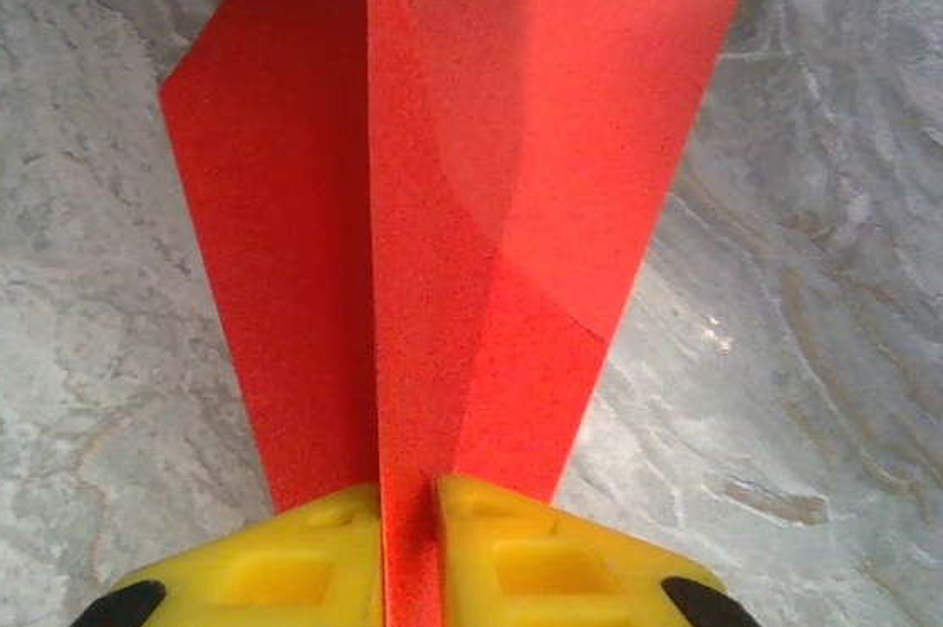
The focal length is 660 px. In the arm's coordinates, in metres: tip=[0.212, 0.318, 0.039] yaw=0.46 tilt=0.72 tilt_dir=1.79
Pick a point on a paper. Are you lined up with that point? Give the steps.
Paper: pixel (541, 113)
Spot straight below the gripper: (415, 511)
Offset right in the picture ≈ 0.030 m
Offset up in the picture ≈ 0.072 m
Picture right, in the arm's axes = (cos(yaw), sin(yaw)) = (cos(0.46), sin(0.46)) = (0.896, 0.444)
Picture up, in the arm's axes = (-sin(yaw), cos(yaw)) = (-0.444, 0.896)
Move = offset right × picture right + offset up × picture up = 0.030 × (0.896, 0.444) + 0.072 × (-0.444, 0.896) = (-0.005, 0.078) m
Goal = tip + move = (0.212, 0.318) + (-0.005, 0.078) = (0.207, 0.396) m
Length of the move = √((-0.005)² + 0.078²) = 0.078 m
Lined up (within 0.02 m)? 0.078 ≥ 0.02, so no
